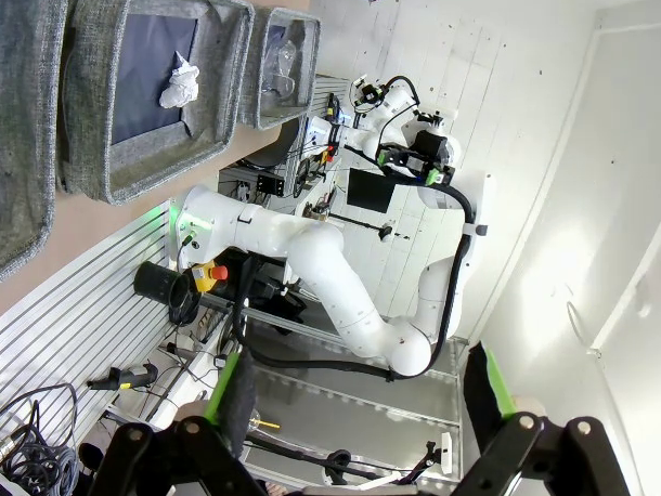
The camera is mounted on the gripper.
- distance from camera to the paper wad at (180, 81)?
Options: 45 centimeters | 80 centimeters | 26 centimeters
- 45 centimeters
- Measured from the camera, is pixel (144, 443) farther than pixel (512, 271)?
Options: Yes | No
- No
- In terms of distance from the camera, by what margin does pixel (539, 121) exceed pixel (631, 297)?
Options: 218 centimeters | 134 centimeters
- 134 centimeters
